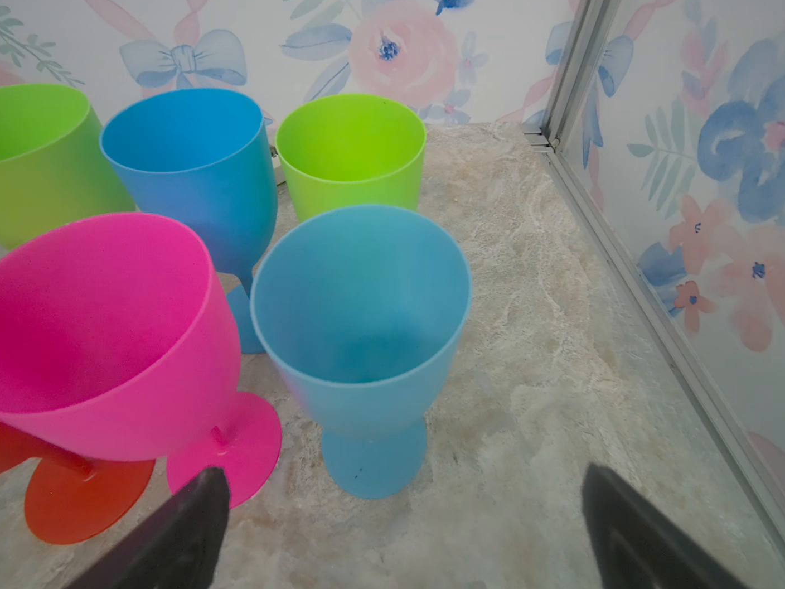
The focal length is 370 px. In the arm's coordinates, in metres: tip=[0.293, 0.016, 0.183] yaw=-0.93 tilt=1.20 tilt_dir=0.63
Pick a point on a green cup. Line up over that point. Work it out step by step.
Green cup: pixel (27, 186)
Going straight down, the gripper lands at: (388, 573)
Gap right in the image ≈ -0.188 m
Gap up in the image ≈ 0.134 m
Image right, in the arm's axes = (cos(yaw), sin(yaw)) = (cos(-0.93), sin(-0.93)) = (0.598, -0.802)
Image up, in the arm's axes = (-sin(yaw), cos(yaw)) = (0.802, 0.598)
Move = gap right · image right + gap up · image up = -0.188 · (0.598, -0.802) + 0.134 · (0.802, 0.598) = (-0.005, 0.231) m
Goal = tip + move = (0.293, 0.016) + (-0.005, 0.231) = (0.288, 0.247) m
Distance to move = √((-0.005)² + 0.231²) = 0.231 m
Lined up to begin with (within 0.02 m)? 0.231 ≥ 0.02, so no
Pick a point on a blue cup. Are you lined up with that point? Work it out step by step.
Blue cup: pixel (361, 298)
Going straight down, the gripper lands at: (388, 573)
Gap right in the image ≈ -0.019 m
Gap up in the image ≈ 0.099 m
Image right, in the arm's axes = (cos(yaw), sin(yaw)) = (cos(-0.93), sin(-0.93)) = (0.598, -0.802)
Image up, in the arm's axes = (-sin(yaw), cos(yaw)) = (0.802, 0.598)
Move = gap right · image right + gap up · image up = -0.019 · (0.598, -0.802) + 0.099 · (0.802, 0.598) = (0.068, 0.074) m
Goal = tip + move = (0.293, 0.016) + (0.068, 0.074) = (0.361, 0.090) m
Distance to move = √(0.068² + 0.074²) = 0.100 m
Lined up (within 0.02 m)? 0.100 ≥ 0.02, so no
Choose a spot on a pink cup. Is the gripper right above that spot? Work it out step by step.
Pink cup: pixel (90, 342)
Going straight down, the gripper lands at: (388, 573)
Gap right in the image ≈ -0.142 m
Gap up in the image ≈ 0.069 m
Image right, in the arm's axes = (cos(yaw), sin(yaw)) = (cos(-0.93), sin(-0.93)) = (0.598, -0.802)
Image up, in the arm's axes = (-sin(yaw), cos(yaw)) = (0.802, 0.598)
Move = gap right · image right + gap up · image up = -0.142 · (0.598, -0.802) + 0.069 · (0.802, 0.598) = (-0.030, 0.155) m
Goal = tip + move = (0.293, 0.016) + (-0.030, 0.155) = (0.263, 0.171) m
Distance to move = √((-0.030)² + 0.155²) = 0.158 m
Lined up (within 0.02 m)? 0.158 ≥ 0.02, so no
